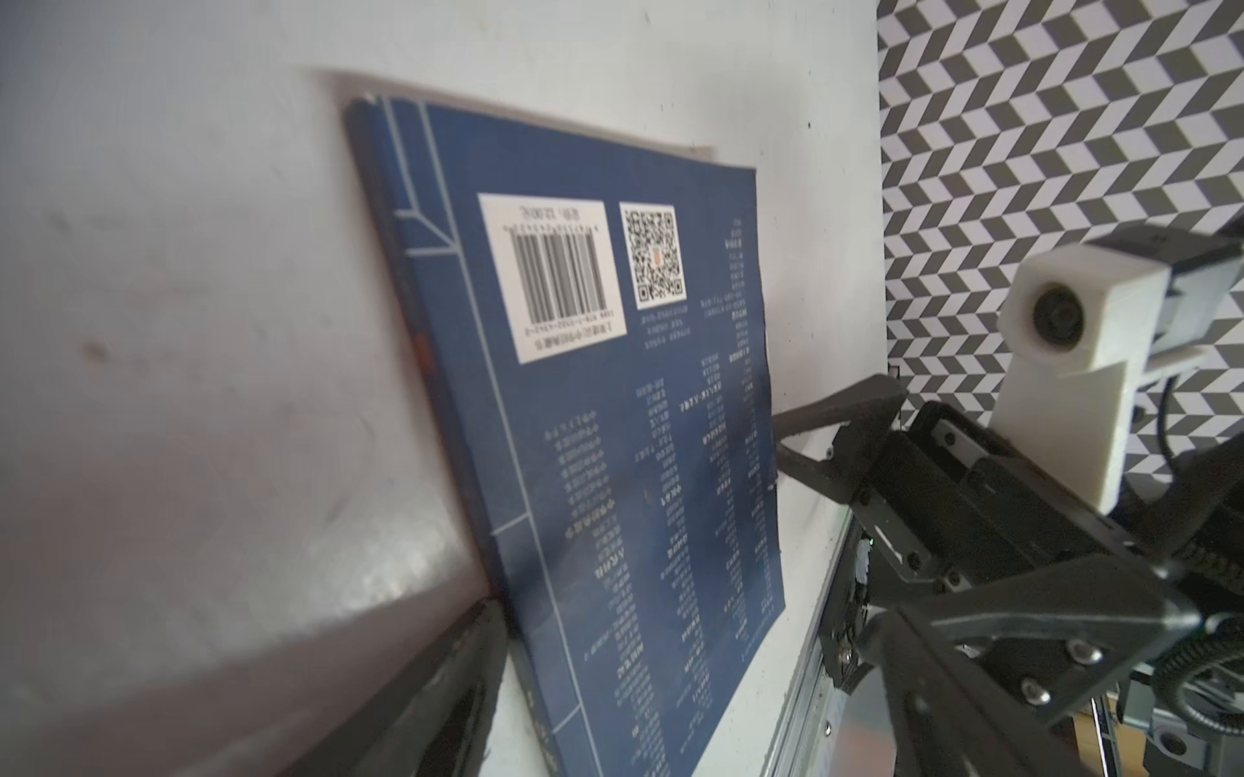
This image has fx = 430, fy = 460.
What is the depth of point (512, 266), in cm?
9.2
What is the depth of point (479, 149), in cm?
8.6
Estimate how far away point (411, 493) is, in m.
0.09
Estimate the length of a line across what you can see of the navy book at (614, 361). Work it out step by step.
Real size ≈ 19.8 cm
Opposite edges: (543, 127), (722, 711)
Apparent size = √((722 − 543)² + (711 − 127)²) = 611 px
